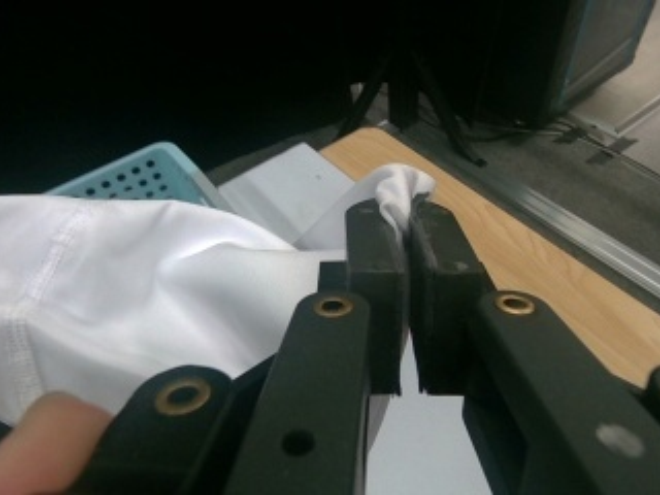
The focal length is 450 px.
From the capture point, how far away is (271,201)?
50.4cm

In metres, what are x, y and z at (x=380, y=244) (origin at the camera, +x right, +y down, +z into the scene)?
(0.010, -0.001, 0.092)

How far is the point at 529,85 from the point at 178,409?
1595mm

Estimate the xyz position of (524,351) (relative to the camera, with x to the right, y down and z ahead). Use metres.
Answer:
(0.028, 0.015, 0.061)

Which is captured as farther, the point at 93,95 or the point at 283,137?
the point at 283,137

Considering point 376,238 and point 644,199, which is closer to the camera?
point 376,238

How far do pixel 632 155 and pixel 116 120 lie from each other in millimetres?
1609

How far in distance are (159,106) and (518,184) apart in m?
1.10

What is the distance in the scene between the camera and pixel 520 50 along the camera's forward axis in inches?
52.62

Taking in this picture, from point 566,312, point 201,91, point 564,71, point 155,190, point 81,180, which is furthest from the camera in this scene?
point 564,71

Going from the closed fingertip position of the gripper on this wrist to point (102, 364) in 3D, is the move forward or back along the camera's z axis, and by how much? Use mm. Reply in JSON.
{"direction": "forward", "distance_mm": 52}

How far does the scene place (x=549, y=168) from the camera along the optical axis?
147.2cm

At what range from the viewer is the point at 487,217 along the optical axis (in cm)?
47.6

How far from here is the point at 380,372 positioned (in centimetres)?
8.4

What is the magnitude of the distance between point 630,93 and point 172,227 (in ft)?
6.74

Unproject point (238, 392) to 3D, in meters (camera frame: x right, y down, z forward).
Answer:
(-0.013, 0.021, 0.065)

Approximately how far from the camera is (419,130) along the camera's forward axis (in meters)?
1.65

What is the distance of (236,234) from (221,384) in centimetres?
11.5

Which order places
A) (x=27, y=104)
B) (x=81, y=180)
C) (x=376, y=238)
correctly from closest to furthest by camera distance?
1. (x=376, y=238)
2. (x=81, y=180)
3. (x=27, y=104)

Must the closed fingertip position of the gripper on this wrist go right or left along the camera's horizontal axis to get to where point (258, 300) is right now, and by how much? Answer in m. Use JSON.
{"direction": "left", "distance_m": 0.042}

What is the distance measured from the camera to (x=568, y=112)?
1644mm

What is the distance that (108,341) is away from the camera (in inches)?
6.68

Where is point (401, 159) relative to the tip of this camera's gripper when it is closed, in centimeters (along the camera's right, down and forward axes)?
(7.2, -11.6, 44.3)

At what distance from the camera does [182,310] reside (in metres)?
0.17

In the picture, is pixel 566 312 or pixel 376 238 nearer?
pixel 376 238

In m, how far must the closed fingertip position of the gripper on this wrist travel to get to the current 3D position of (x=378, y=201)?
0.02

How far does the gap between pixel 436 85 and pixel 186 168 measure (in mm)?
1213
